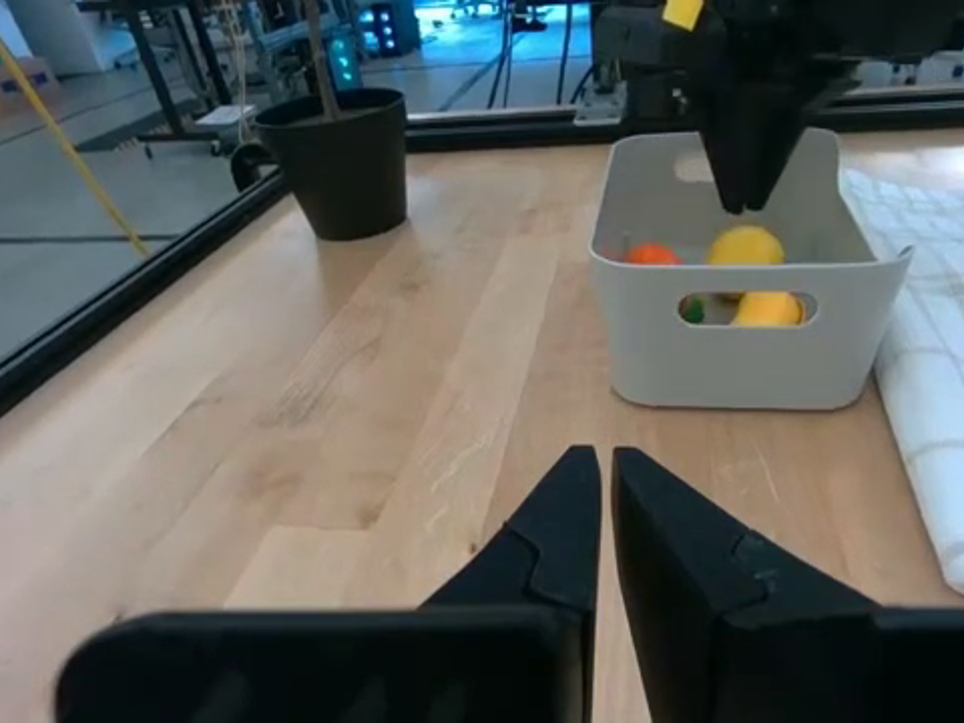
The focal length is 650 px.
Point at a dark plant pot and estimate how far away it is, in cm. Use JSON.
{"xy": [340, 157], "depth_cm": 48.8}
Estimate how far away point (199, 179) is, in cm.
356.5
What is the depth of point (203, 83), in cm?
390.0
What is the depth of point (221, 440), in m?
0.34
